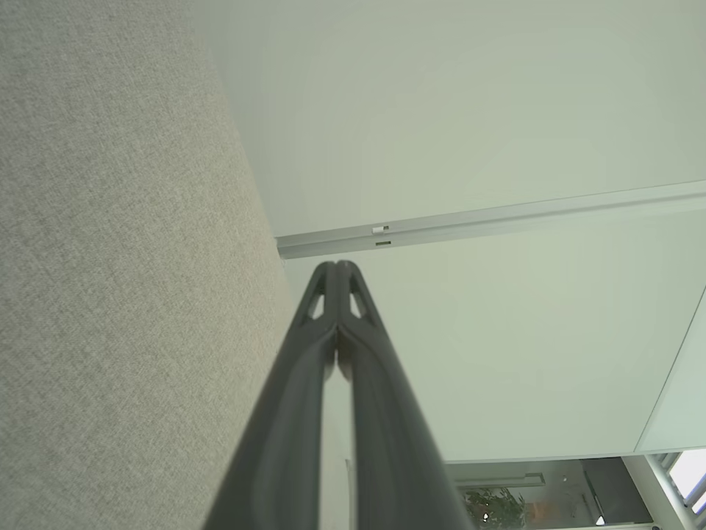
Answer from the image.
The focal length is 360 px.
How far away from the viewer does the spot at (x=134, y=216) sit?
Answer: Roughly 186 mm from the viewpoint.
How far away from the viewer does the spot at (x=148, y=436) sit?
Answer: Roughly 180 mm from the viewpoint.
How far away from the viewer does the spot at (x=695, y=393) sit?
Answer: Roughly 1001 mm from the viewpoint.
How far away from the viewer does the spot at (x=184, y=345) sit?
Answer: Roughly 217 mm from the viewpoint.
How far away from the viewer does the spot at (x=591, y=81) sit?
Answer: Roughly 606 mm from the viewpoint.
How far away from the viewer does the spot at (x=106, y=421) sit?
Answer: Roughly 157 mm from the viewpoint.
